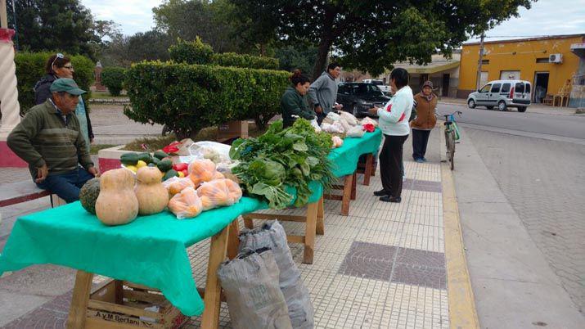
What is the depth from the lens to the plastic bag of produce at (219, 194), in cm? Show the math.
Edge pixels: (199, 198), (240, 188)
Real size across the line of sight: about 25.6 cm
Size in pixels = sqrt((240 - 199)^2 + (198 - 188)^2) = 42 px
Focal length: about 440 px
Distance = focal length * real size / size in pixels = 440 * 25.6 / 42 = 268.2 cm
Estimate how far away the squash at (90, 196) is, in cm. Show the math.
Edge pixels: (98, 177), (91, 214)
Real size across the line of sight: about 21.2 cm
Size in pixels = sqrt((98 - 91)^2 + (214 - 177)^2) = 38 px
Distance = focal length * real size / size in pixels = 440 * 21.2 / 38 = 245.5 cm
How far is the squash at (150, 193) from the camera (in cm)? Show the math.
Edge pixels: (152, 166), (152, 214)
Real size across the line of sight: about 27.5 cm
Size in pixels = 214 - 166 = 48 px
Distance = focal length * real size / size in pixels = 440 * 27.5 / 48 = 252.1 cm
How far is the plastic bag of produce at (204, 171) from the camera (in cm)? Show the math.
Edge pixels: (187, 171), (217, 171)
Real size across the line of sight: about 20.0 cm
Size in pixels = 217 - 187 = 30 px
Distance = focal length * real size / size in pixels = 440 * 20.0 / 30 = 293.3 cm
